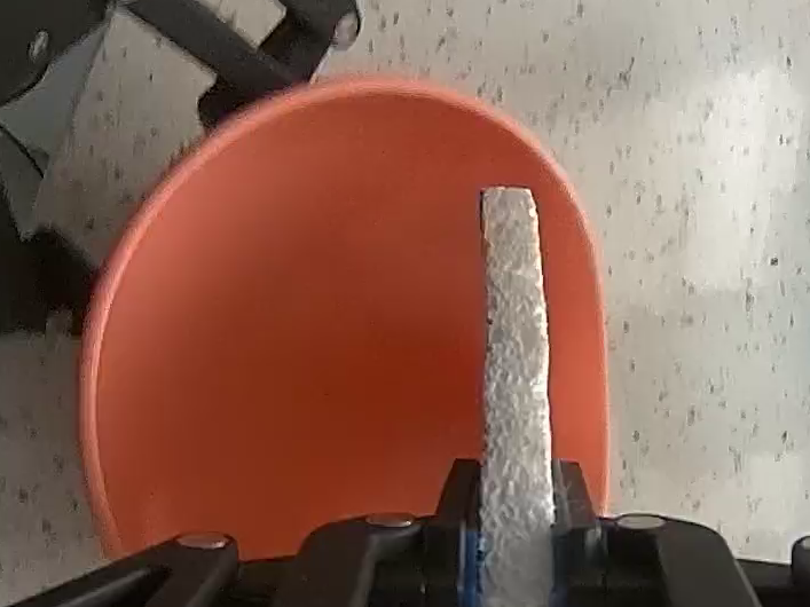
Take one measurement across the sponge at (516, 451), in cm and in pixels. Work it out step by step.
Real span: about 1.0 cm
Opposite edges: (482, 452), (552, 451)
Span in pixels = sqrt((552 - 482)^2 + (452 - 451)^2) = 70 px
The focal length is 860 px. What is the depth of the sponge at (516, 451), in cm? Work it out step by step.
Distance from the camera = focal length * real span / span in pixels = 860 * 1.0 / 70 = 12.3 cm
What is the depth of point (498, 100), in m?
0.29
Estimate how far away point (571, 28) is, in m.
0.31
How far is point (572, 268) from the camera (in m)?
0.22
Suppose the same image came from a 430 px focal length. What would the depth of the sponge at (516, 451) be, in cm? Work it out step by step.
Distance from the camera = focal length * real span / span in pixels = 430 * 1.0 / 70 = 6.1 cm
